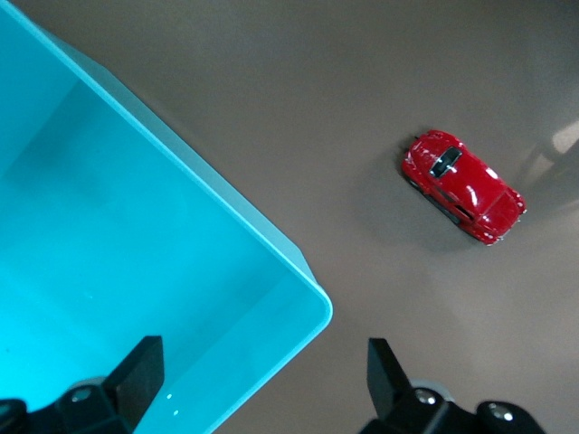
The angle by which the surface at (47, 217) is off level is 0°.
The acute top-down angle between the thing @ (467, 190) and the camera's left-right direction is 39°.
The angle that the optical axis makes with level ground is 78°.
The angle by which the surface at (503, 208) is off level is 9°.
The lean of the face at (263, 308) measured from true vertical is 4°.
